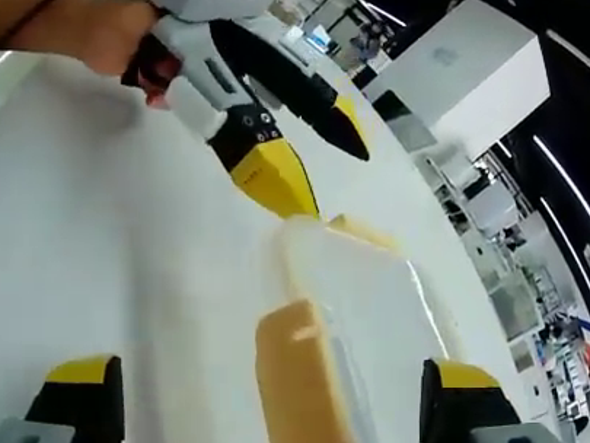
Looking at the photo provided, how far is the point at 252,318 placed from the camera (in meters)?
0.18

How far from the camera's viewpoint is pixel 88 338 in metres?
0.11

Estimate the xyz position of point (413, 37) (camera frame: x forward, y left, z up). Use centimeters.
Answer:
(333.3, -159.8, 243.5)

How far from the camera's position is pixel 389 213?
513 millimetres

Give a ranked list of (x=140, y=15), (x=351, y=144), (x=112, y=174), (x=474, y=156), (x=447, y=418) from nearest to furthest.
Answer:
1. (x=447, y=418)
2. (x=140, y=15)
3. (x=112, y=174)
4. (x=351, y=144)
5. (x=474, y=156)

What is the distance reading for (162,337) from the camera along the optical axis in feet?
0.44

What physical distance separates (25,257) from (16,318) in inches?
1.22

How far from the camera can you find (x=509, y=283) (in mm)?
1818

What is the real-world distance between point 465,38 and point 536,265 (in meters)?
5.17

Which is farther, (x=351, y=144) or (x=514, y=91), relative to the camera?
(x=514, y=91)

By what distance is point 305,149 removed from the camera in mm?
415

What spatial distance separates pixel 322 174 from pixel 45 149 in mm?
323

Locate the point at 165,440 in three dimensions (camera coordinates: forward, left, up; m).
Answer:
(0.102, 0.056, -0.098)

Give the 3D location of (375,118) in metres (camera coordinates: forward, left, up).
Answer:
(1.171, -0.328, 0.415)

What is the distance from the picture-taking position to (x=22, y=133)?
12.8 cm

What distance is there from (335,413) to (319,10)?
651.3 cm

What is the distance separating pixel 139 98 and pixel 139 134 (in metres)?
0.05

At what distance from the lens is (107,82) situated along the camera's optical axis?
21.2 centimetres

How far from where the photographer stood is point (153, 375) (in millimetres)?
119

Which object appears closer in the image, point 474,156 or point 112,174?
point 112,174

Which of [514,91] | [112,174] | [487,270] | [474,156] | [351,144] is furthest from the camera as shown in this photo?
[474,156]

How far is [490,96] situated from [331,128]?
134.09 inches
